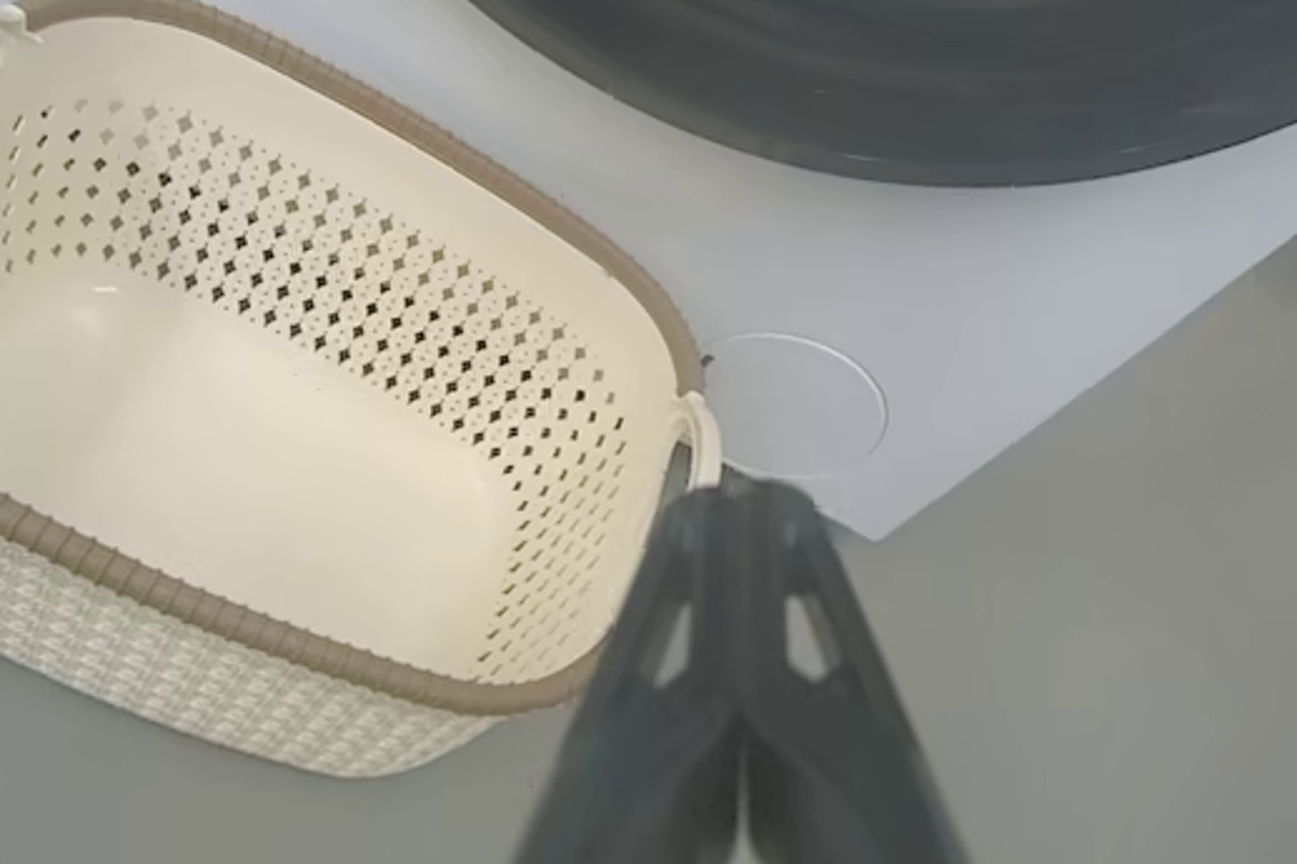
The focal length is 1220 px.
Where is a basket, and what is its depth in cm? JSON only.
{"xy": [234, 381], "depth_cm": 52.7}
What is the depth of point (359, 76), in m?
0.484
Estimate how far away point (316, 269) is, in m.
0.522
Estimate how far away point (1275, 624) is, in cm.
87.5
